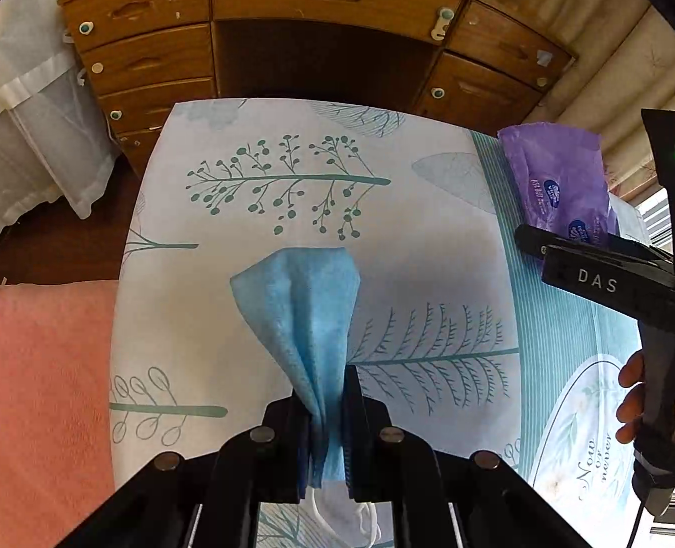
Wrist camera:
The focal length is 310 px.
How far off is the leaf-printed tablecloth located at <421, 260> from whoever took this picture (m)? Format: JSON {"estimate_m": 0.181}
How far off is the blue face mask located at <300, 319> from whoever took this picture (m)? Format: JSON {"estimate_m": 0.098}
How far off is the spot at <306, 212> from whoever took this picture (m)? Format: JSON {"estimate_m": 0.177}
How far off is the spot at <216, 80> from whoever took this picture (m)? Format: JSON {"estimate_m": 0.584}
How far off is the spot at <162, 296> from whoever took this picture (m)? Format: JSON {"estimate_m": 0.144}
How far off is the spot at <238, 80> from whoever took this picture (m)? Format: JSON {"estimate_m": 0.602}
